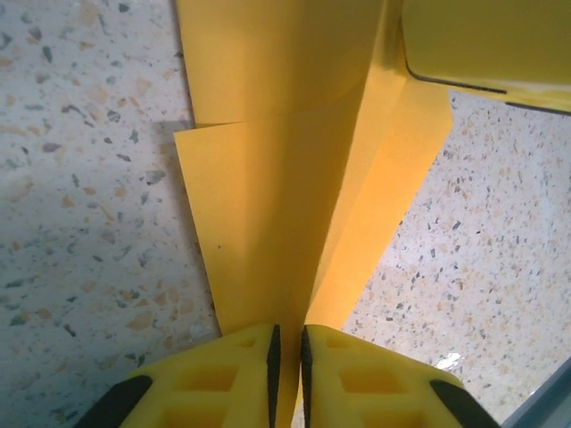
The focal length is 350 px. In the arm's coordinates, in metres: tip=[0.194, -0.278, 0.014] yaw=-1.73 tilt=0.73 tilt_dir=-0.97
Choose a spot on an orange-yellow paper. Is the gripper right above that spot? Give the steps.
Orange-yellow paper: pixel (300, 85)
Going straight down, the gripper lands at: (290, 341)
Error right in the image ≈ 0.001 m
Error up in the image ≈ 0.068 m
Image right, in the arm's axes = (cos(yaw), sin(yaw)) = (cos(-1.73), sin(-1.73)) = (-0.159, -0.987)
Image up, in the arm's axes = (-sin(yaw), cos(yaw)) = (0.987, -0.159)
Move = error right × image right + error up × image up = 0.001 × (-0.159, -0.987) + 0.068 × (0.987, -0.159) = (0.067, -0.012) m
Goal = tip + move = (0.194, -0.278) + (0.067, -0.012) = (0.261, -0.290) m
Distance to move = √(0.067² + (-0.012)²) = 0.068 m
Lined up (within 0.02 m)? 0.068 ≥ 0.02, so no
